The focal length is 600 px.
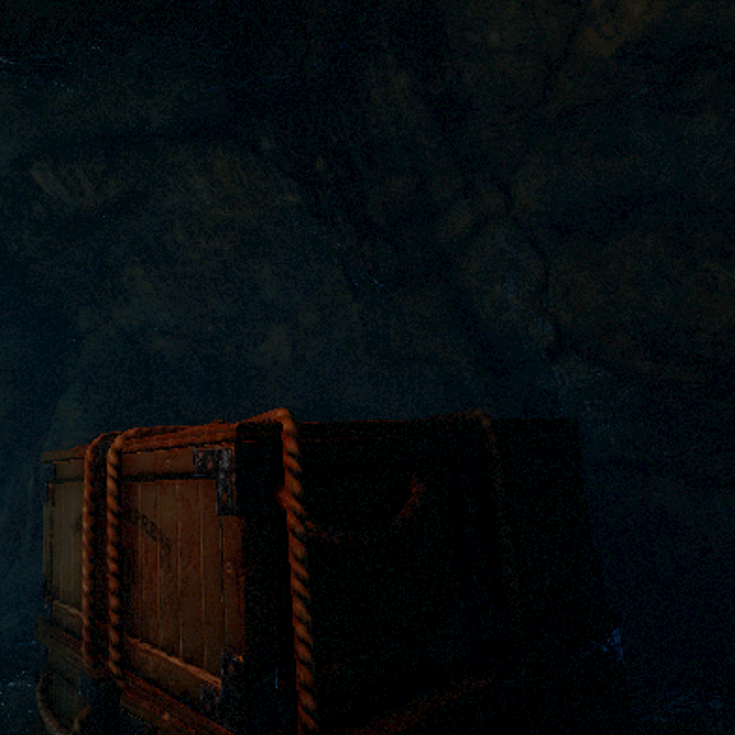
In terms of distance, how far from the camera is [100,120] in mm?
5773

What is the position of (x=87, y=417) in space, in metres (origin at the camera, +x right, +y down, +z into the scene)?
(-3.47, 0.60, 7.06)

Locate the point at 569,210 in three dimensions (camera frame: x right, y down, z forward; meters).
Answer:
(1.71, -1.38, 5.41)

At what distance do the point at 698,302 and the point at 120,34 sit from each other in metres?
4.66

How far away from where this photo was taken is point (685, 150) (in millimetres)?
4671

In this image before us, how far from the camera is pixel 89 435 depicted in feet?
22.8

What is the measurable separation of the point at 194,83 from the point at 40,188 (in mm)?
2456

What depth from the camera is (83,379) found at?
7.31 m

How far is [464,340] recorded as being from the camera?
639 cm

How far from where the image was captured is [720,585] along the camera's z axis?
14.4 ft

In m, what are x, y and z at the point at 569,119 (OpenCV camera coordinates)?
(1.63, -2.07, 5.08)

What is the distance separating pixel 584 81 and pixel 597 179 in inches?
37.2

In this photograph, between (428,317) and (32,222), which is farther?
(32,222)

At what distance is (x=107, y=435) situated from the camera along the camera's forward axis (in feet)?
8.45

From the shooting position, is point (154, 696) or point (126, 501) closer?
point (154, 696)

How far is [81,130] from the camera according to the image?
19.5 feet

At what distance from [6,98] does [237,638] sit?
18.6 feet

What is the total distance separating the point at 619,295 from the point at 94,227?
5638 mm

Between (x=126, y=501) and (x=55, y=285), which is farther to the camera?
(x=55, y=285)

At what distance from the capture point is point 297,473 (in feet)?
6.04

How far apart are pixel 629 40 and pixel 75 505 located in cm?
461

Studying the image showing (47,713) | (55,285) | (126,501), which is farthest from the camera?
(55,285)

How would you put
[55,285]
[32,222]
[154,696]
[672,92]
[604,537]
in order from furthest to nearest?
[55,285]
[32,222]
[604,537]
[672,92]
[154,696]
